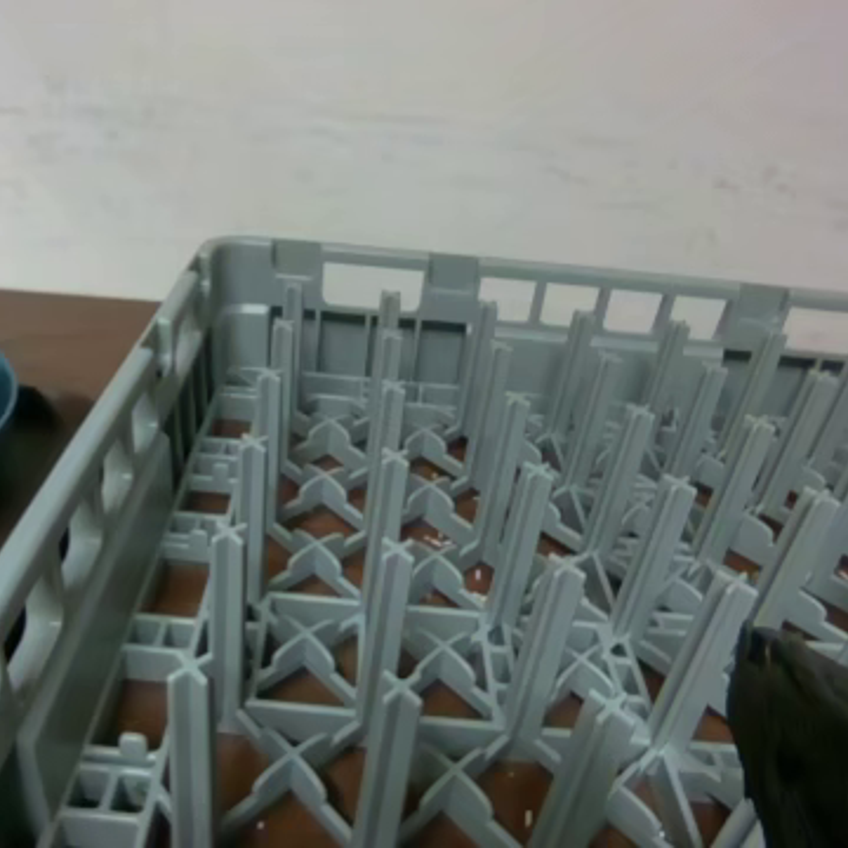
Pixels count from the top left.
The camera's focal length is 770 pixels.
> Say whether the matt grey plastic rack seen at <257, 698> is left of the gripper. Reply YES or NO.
YES
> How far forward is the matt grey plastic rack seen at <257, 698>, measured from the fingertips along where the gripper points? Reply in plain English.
The axial distance from the jaws to the matt grey plastic rack seen at <257, 698> is 5.4 inches.
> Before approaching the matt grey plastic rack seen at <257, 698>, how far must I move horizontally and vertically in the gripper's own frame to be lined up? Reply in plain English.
Aligning the claw with the matt grey plastic rack seen at <257, 698> in the end effector's frame takes 1.2 inches to the left and 5.3 inches down.
